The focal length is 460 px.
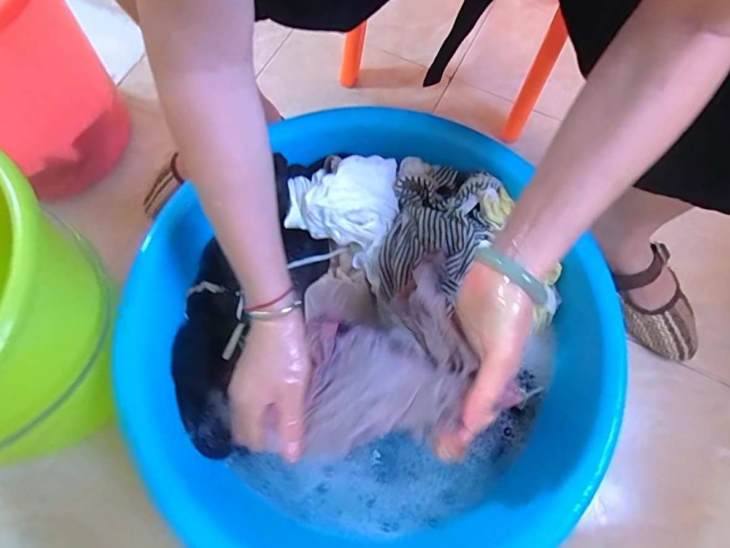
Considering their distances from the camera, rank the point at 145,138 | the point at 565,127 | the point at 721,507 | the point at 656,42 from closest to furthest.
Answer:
the point at 656,42 < the point at 565,127 < the point at 721,507 < the point at 145,138

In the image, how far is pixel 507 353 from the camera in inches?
13.76

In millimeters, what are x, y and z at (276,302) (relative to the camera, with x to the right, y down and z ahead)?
(-78, 22, 403)

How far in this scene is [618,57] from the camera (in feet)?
1.068

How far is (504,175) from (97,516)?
62.7cm

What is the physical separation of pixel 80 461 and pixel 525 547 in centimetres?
50.8

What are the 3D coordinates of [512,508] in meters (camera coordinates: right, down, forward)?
(0.136, 0.213, 0.451)

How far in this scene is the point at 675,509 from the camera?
59.1 cm

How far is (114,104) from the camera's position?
648 mm

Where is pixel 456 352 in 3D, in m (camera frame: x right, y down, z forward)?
(0.077, 0.065, 0.405)

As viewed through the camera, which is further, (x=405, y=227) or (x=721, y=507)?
(x=721, y=507)

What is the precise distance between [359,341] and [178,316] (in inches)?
8.73

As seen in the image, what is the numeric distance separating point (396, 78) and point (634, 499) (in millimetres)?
702

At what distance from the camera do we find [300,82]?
743 mm

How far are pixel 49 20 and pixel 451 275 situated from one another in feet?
1.735

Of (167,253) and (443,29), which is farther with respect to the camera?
(443,29)

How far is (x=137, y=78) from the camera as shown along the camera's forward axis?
30.09 inches

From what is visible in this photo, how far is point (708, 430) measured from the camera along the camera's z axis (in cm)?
61.3

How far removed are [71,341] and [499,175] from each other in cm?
48.1

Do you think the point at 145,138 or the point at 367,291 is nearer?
the point at 367,291

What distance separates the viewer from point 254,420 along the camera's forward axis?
1.341 feet

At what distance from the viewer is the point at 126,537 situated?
22.38 inches

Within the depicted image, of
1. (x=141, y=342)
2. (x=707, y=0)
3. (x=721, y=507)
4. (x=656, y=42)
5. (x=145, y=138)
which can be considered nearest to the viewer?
(x=707, y=0)
